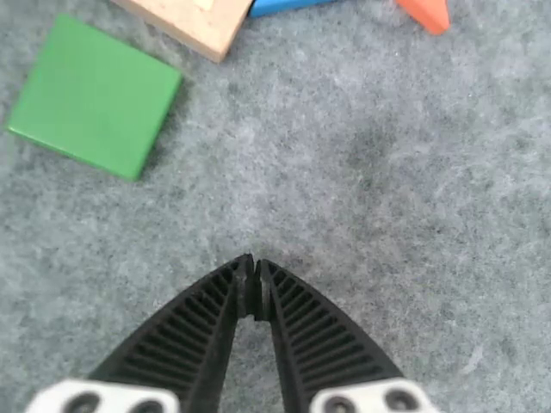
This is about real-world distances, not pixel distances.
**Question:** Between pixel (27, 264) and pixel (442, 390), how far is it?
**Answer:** 0.155 m.

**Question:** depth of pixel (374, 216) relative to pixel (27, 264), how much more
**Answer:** 0.033 m.

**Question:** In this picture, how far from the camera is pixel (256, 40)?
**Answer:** 0.129 m.

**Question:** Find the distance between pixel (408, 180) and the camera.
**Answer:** 0.149 m.

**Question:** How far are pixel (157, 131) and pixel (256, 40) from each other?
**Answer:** 0.046 m.

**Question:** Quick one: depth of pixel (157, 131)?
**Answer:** 0.114 m.

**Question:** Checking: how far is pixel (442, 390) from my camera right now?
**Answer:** 0.156 m.

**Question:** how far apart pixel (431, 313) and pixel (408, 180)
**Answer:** 0.054 m.

